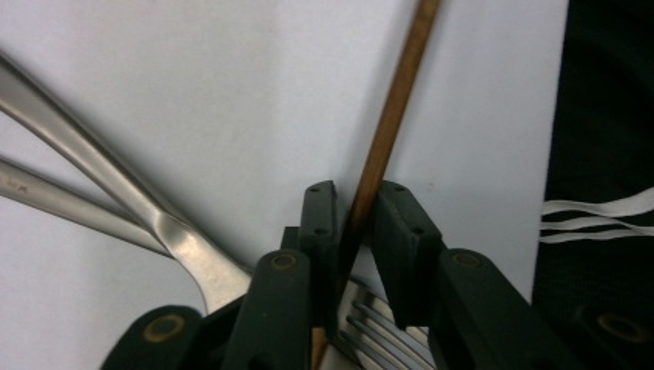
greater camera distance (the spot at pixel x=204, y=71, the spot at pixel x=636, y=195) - The spot at pixel x=636, y=195
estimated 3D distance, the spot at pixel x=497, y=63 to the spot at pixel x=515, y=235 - 5 cm
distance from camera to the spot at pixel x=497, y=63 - 10 cm
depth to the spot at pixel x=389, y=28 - 10 cm
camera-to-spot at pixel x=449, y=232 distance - 11 cm
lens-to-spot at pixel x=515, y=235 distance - 11 cm
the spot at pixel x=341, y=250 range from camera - 10 cm
